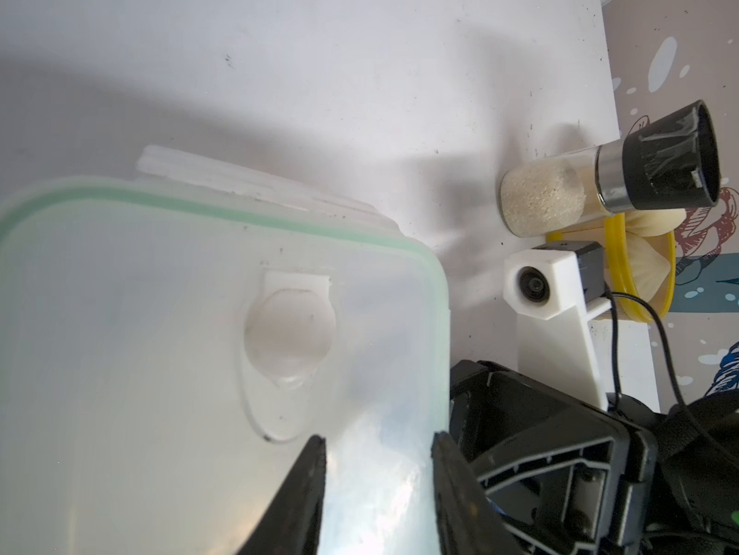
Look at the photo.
### How much further along its pointing direction must the tool tip go to reach the level of the lid seen at (x=670, y=153)? Report lengths in inches. Answer in JSON.
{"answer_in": 5.4}

### What left-right shift would put the TCP in line with the lid seen at (x=670, y=153)? Report lengths in inches. Answer in JSON. Count right as positive.
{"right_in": 7.2}

### How much up-down offset separates the lid seen at (x=670, y=153) from the TCP's approach line in the tool frame? Report lengths in inches. Answer in JSON. Positive means down.
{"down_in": -2.5}

